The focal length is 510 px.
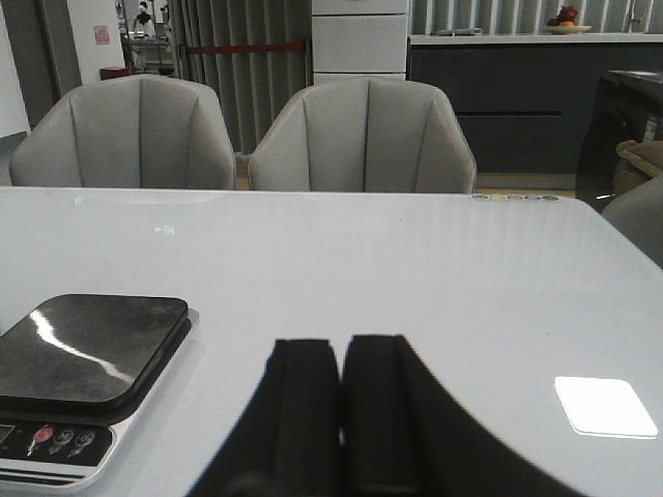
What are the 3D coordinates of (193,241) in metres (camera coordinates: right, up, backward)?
(-0.183, -0.007, -0.690)

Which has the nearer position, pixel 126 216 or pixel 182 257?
pixel 182 257

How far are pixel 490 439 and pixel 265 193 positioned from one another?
82.4 centimetres

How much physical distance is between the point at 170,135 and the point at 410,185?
1.813 feet

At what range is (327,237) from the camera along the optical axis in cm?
69.3

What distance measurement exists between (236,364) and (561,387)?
26.4cm

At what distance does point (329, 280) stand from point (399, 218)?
0.713 ft

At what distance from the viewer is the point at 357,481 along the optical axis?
0.08 m

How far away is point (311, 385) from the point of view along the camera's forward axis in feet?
0.32

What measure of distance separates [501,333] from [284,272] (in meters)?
0.25

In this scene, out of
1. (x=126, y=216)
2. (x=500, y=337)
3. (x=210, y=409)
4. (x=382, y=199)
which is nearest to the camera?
(x=210, y=409)

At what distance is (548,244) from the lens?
655 millimetres

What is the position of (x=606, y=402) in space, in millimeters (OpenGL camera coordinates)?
(210, -125, -388)

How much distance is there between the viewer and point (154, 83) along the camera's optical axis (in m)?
1.18

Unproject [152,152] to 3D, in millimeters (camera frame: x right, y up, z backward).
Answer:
(-406, 193, -1183)

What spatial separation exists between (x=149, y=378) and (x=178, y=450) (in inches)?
2.22

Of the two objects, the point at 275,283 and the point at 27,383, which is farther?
the point at 275,283

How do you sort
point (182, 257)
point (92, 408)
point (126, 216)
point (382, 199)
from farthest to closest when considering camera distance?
1. point (382, 199)
2. point (126, 216)
3. point (182, 257)
4. point (92, 408)

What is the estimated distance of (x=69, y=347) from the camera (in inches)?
15.67

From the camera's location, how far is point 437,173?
104.2 cm

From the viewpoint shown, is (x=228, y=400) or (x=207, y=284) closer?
(x=228, y=400)

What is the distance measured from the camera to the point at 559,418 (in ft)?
1.22

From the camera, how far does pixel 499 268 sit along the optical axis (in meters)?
0.60
